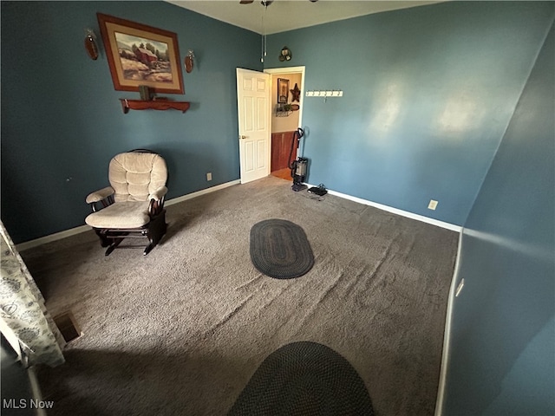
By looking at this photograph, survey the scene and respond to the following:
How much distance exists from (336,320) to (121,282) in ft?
5.84

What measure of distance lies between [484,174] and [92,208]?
14.3ft

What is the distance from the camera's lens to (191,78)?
10.1 ft

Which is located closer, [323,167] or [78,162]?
[78,162]

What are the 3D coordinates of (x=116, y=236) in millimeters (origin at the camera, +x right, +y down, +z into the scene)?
(-1648, 289, 2262)

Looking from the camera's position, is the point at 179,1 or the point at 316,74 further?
the point at 316,74

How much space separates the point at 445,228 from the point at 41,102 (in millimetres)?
4698

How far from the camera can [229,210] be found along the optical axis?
3.19 meters

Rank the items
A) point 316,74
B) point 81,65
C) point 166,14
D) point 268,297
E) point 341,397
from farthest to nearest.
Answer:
point 316,74 → point 166,14 → point 81,65 → point 268,297 → point 341,397

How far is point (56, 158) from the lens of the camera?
227 centimetres

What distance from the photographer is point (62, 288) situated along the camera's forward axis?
5.85 feet

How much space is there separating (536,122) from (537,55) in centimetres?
146

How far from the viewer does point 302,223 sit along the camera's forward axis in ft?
9.56

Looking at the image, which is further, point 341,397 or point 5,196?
point 5,196

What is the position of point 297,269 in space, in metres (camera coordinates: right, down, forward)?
(0.19, 0.58, 2.08)

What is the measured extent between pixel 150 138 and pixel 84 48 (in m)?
1.00

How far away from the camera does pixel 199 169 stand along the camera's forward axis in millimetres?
3572

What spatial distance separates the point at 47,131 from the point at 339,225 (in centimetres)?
330

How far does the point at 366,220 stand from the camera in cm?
304

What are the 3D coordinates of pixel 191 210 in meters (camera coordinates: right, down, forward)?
(-1.24, 0.03, 3.17)

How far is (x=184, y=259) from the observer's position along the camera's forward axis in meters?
2.16

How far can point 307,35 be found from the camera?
336 centimetres

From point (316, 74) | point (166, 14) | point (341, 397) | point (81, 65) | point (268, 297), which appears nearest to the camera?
point (341, 397)
